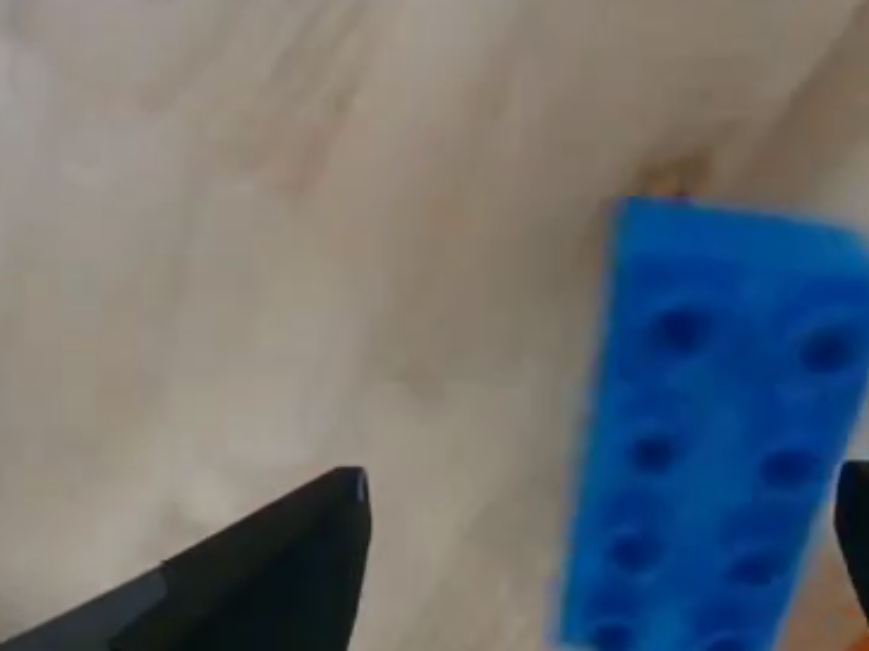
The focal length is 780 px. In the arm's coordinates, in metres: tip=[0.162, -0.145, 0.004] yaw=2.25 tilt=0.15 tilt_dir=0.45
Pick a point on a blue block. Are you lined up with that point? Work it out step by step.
Blue block: at (728, 455)
Going straight down, the gripper lands at: (599, 501)
Gap right in the picture ≈ 0.015 m
Gap up in the picture ≈ 0.012 m
Picture right, in the arm's axes = (cos(yaw), sin(yaw)) = (cos(2.25), sin(2.25)) = (-0.628, 0.778)
Picture up, in the arm's axes = (-sin(yaw), cos(yaw)) = (-0.778, -0.628)
Move = gap right × picture right + gap up × picture up = 0.015 × (-0.628, 0.778) + 0.012 × (-0.778, -0.628) = (-0.019, 0.004) m
Goal = tip + move = (0.162, -0.145) + (-0.019, 0.004) = (0.143, -0.141) m
Distance to move = √((-0.019)² + 0.004²) = 0.019 m
Lined up (within 0.02 m)? 0.019 < 0.02, so yes
